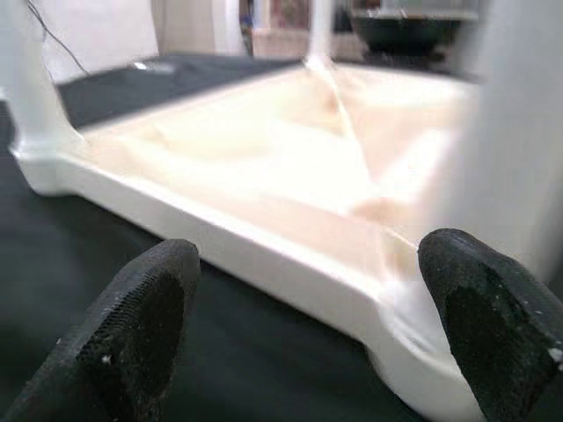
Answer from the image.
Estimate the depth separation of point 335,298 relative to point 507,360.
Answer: 0.103 m
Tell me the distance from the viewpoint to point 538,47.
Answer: 0.095 m
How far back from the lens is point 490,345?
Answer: 0.069 m
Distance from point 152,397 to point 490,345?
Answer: 0.067 m
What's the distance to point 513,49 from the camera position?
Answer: 0.096 m
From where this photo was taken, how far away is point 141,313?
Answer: 0.067 m
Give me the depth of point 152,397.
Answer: 0.069 m
